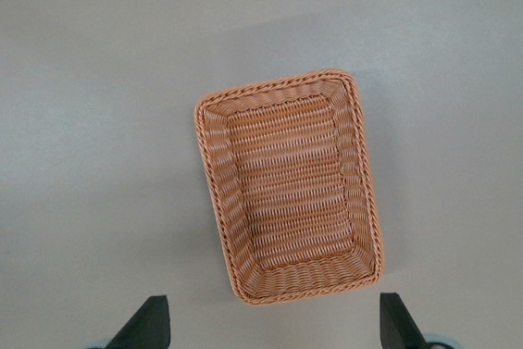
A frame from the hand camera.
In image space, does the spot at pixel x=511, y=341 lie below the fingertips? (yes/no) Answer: yes
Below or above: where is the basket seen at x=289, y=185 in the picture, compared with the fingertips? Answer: above
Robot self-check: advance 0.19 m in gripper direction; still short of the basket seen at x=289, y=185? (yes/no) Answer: yes
